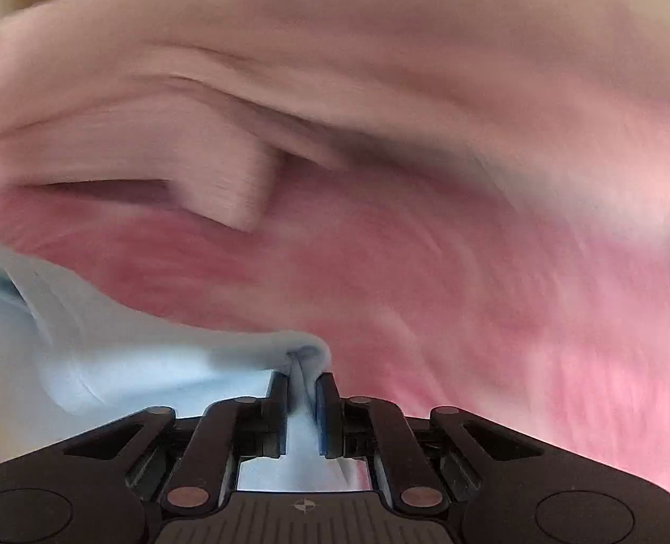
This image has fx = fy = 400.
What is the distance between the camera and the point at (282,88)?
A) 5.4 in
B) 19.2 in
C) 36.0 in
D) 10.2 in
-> D
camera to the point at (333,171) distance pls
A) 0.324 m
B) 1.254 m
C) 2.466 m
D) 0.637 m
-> A
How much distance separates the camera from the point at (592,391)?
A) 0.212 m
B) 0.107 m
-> A
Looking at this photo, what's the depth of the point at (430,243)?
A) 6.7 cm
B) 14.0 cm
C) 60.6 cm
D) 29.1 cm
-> D
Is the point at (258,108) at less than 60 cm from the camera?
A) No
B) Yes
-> B
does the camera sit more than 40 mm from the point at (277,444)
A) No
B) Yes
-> B
